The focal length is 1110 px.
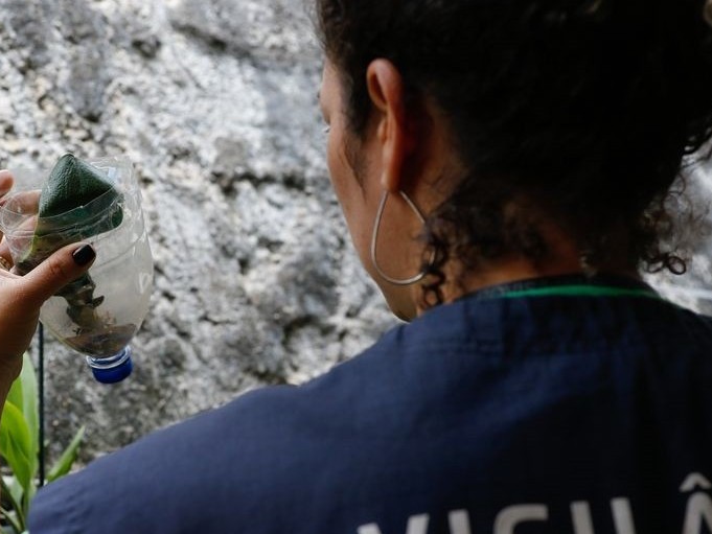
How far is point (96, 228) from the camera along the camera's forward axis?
0.91 metres

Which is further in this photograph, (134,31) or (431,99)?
(134,31)

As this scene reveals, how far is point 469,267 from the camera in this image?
74 cm

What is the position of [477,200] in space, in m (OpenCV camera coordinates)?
(0.08, -0.04, 0.73)

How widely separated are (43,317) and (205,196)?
712 mm

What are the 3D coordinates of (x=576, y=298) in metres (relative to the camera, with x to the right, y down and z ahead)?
(0.14, 0.02, 0.71)

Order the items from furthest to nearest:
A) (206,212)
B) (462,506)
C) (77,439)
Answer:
(206,212)
(77,439)
(462,506)

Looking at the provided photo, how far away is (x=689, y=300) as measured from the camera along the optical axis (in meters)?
2.35

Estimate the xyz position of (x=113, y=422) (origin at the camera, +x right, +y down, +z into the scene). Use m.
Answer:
(-0.33, 0.21, 1.49)

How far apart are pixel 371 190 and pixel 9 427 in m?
0.65

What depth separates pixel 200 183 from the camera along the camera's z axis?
1704 mm

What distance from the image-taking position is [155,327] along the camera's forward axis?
158 centimetres

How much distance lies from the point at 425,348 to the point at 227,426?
0.42ft

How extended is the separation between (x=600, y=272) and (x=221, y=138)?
1.11m

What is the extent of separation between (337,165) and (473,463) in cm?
27

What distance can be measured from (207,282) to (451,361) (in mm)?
1022

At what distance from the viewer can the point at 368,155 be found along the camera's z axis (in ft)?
2.58

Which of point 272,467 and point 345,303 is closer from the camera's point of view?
point 272,467

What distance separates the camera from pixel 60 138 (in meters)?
1.56

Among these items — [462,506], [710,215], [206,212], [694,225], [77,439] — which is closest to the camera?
[462,506]

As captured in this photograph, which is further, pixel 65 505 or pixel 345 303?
pixel 345 303

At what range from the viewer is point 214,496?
64 cm

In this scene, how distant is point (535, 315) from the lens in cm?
69
